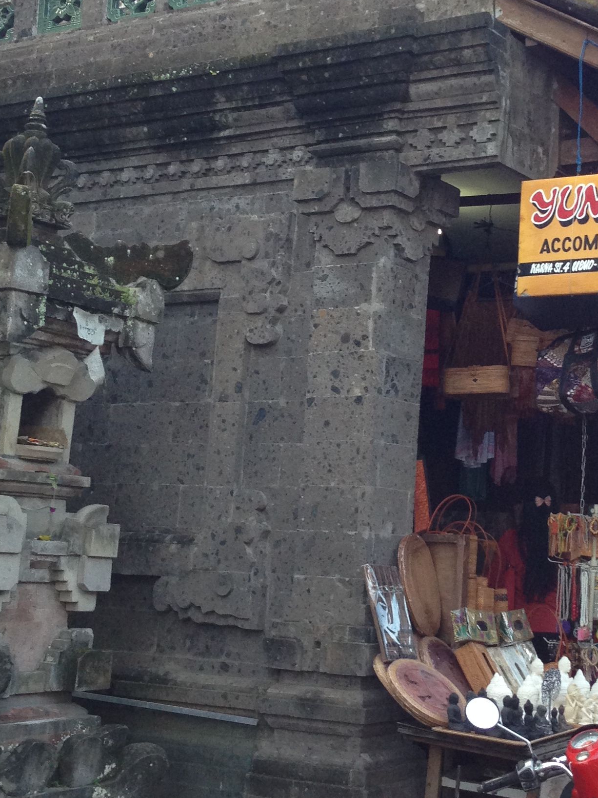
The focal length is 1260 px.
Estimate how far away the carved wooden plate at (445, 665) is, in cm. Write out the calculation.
Endpoints: (417, 642), (473, 691)
True size ≈ 40.6 cm
Size in the image = √((473 − 417)² + (691 − 642)²) = 74 px
Depth = focal length × true size / size in the image = 1260 × 40.6 / 74 = 691.3 cm
